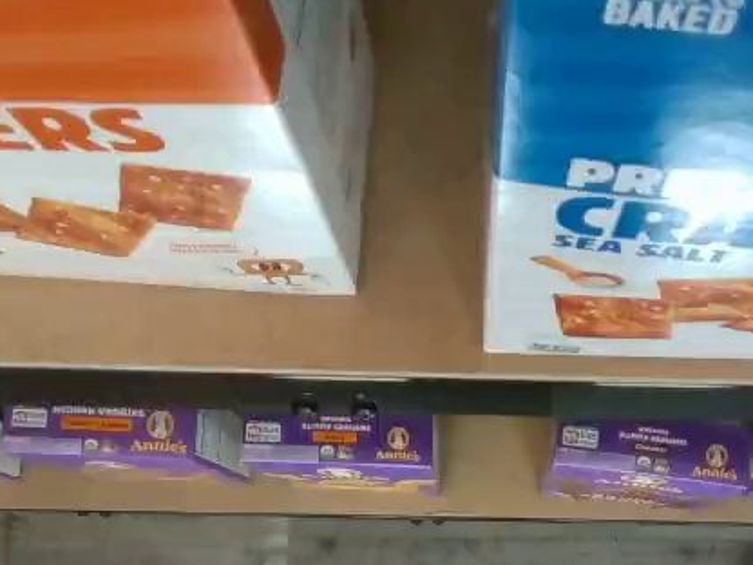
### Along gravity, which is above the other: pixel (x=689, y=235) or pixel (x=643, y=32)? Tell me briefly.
Pixel (x=643, y=32) is higher.

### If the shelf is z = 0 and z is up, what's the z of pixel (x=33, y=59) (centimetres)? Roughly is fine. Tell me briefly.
It's 15 cm up.

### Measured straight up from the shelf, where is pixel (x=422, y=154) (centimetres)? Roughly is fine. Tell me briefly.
Its height is 0 cm.

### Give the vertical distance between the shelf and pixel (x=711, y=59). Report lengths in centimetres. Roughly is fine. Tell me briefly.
It's 17 cm up.

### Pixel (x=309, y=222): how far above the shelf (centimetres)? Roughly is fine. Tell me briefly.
Its height is 7 cm.

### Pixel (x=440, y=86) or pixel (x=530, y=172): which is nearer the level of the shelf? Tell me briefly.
It's pixel (x=440, y=86).

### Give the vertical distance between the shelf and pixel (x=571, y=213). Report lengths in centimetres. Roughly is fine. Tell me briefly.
It's 11 cm up.

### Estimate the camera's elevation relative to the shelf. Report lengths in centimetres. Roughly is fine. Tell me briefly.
It's 32 cm up.

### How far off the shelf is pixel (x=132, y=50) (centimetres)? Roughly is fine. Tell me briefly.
It's 15 cm up.

